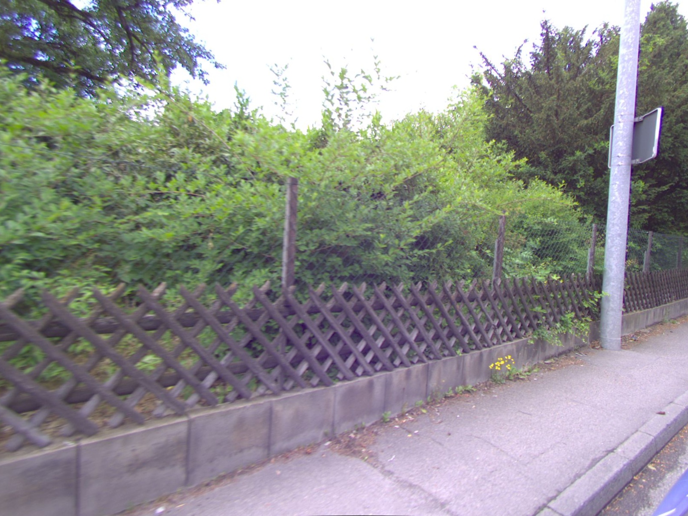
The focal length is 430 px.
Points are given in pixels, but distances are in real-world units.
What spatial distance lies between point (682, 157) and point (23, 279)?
10603mm

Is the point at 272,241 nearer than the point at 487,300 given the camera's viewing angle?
Yes

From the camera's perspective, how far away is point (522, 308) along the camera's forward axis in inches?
182

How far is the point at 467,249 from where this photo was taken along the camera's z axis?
5928 millimetres

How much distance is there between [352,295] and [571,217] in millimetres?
4759

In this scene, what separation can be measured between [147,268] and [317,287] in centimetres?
148

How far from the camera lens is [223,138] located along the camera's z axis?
3.75 meters

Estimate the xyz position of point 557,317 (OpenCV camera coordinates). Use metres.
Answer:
(2.69, 0.72, 5.29)

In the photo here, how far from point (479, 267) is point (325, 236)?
110 inches

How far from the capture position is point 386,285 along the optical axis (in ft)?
12.7

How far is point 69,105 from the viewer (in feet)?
9.94

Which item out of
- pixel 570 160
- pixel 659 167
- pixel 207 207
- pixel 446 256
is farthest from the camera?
pixel 659 167

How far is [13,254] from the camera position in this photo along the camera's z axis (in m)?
2.55

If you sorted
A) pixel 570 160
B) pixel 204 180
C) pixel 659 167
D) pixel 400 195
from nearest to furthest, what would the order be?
pixel 204 180
pixel 400 195
pixel 570 160
pixel 659 167

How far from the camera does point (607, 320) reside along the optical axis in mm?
5802

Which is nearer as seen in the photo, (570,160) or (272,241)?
(272,241)

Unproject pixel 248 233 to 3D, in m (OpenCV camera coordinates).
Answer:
(-0.73, -0.18, 3.31)

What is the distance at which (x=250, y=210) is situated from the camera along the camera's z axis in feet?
11.0

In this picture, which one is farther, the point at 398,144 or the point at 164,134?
the point at 164,134

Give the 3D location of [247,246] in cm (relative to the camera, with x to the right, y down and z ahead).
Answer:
(-73, -9, 328)

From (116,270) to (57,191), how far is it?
0.86 m

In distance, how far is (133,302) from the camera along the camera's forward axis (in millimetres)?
3083

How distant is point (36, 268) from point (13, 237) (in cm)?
36
